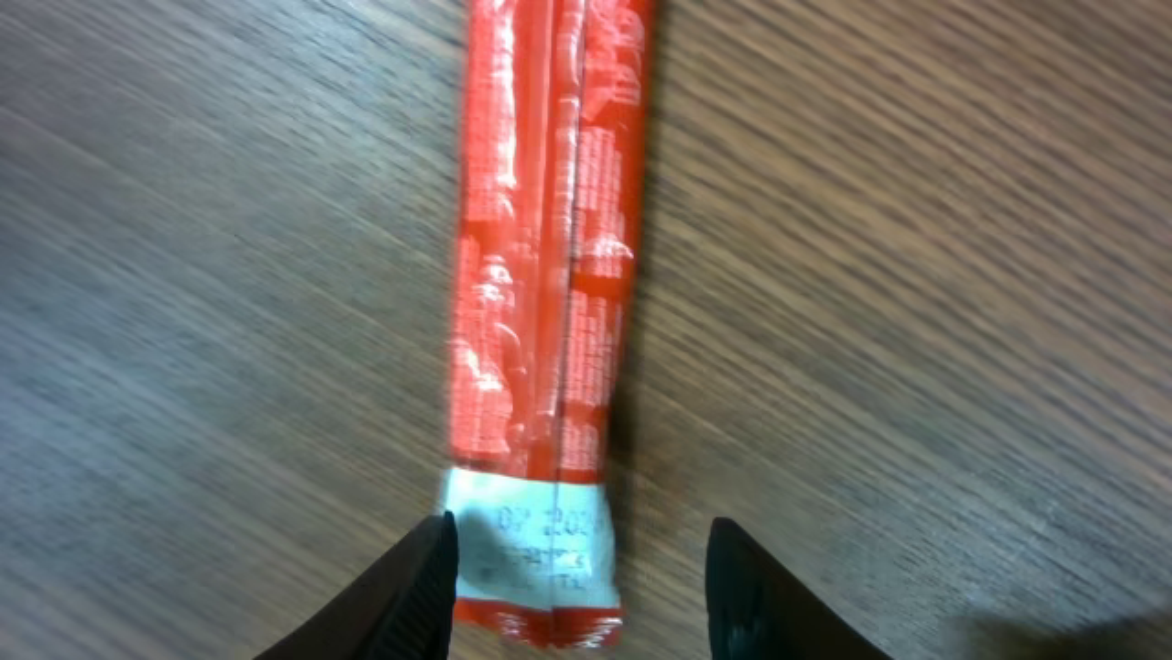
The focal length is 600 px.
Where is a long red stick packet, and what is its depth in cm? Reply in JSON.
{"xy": [546, 275], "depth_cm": 9.8}
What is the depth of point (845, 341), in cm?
10.4
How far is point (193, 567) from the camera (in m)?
0.114
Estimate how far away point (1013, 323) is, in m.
0.102
